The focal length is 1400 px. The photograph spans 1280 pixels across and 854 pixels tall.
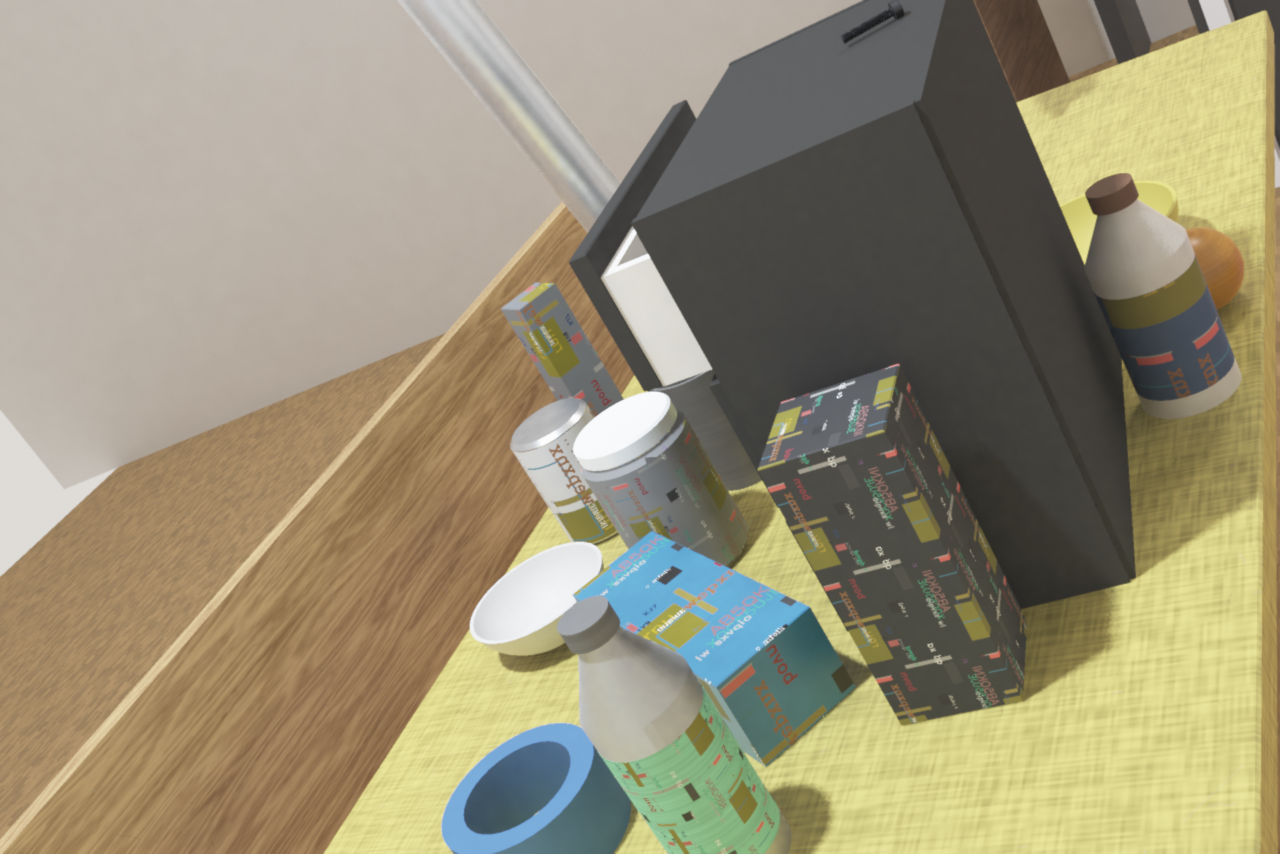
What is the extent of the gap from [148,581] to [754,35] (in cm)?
250.6

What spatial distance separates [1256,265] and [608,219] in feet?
1.702

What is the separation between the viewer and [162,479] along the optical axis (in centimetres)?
532.0

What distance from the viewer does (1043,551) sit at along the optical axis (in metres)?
0.816

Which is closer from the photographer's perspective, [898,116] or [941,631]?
[898,116]

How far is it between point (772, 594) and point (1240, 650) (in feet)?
0.879

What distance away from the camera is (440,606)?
140.8 cm

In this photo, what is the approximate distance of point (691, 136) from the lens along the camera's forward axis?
870 millimetres

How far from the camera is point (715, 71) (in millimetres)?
4289

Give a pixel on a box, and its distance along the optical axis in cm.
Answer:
[897,547], 73.9 cm

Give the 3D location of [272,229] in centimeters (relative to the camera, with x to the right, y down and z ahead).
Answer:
(-131.6, -70.7, 501.3)

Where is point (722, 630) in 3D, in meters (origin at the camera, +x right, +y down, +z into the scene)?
(0.050, 0.125, 0.857)

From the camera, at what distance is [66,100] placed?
4.940m

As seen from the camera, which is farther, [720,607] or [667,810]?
[720,607]

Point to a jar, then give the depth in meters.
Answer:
(659, 479), 1.011 meters

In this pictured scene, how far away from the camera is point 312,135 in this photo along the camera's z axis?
15.634ft

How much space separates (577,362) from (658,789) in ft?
1.837

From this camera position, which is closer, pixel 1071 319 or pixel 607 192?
pixel 1071 319

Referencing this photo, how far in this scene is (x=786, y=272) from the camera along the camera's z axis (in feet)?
2.498
